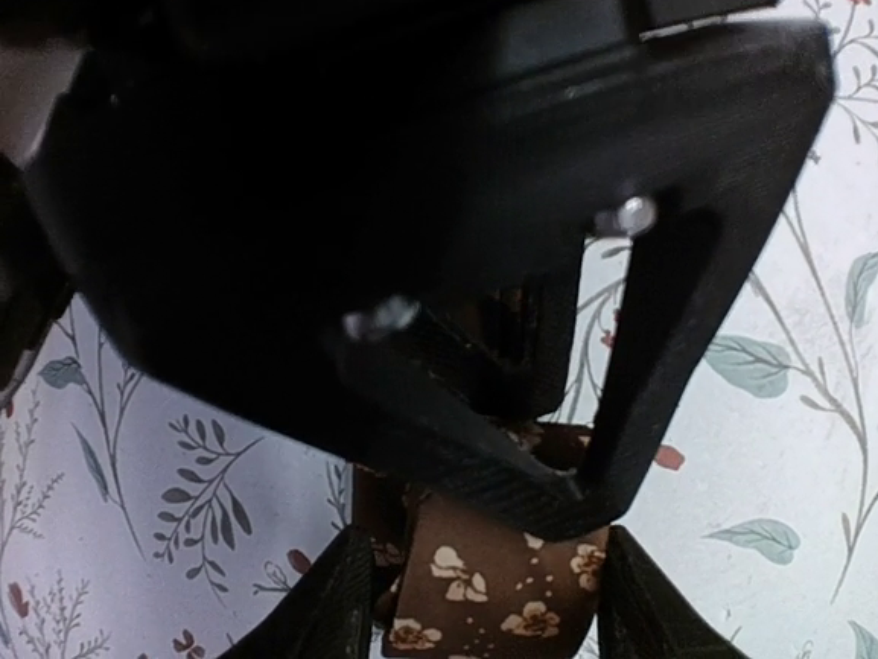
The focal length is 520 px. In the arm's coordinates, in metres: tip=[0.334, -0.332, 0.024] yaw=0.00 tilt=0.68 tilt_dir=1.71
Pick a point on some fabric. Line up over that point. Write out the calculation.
Fabric: at (802, 506)
Spot straight below the gripper: (484, 549)
Offset right in the picture ≈ 0.079 m
Offset up in the picture ≈ -0.001 m
Picture right, in the arm's axes = (cos(yaw), sin(yaw)) = (cos(0.00), sin(0.00)) = (1.000, 0.000)
Picture up, in the arm's axes = (-sin(yaw), cos(yaw)) = (0.000, 1.000)
Move = offset right × picture right + offset up × picture up = 0.079 × (1.000, 0.000) + (-0.001) × (0.000, 1.000) = (0.079, -0.001) m
Target = tip + move = (0.334, -0.332) + (0.079, -0.001) = (0.413, -0.333) m
Length of the move = √(0.079² + (-0.001)²) = 0.079 m
Lined up already (within 0.02 m)? 0.079 ≥ 0.02, so no
